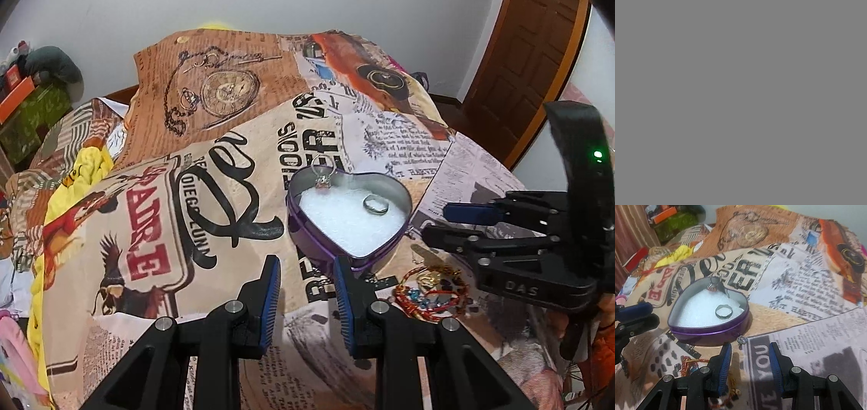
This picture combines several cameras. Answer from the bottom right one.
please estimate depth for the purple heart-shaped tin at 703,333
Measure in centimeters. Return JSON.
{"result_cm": 13.2}
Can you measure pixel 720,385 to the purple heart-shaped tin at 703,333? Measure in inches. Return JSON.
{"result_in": 2.9}
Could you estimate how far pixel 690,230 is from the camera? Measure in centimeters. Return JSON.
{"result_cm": 87.5}
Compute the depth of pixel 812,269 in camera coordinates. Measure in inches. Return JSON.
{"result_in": 8.1}
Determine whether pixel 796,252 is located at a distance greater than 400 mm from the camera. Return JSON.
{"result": false}
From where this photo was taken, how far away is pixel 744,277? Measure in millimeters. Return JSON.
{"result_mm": 223}
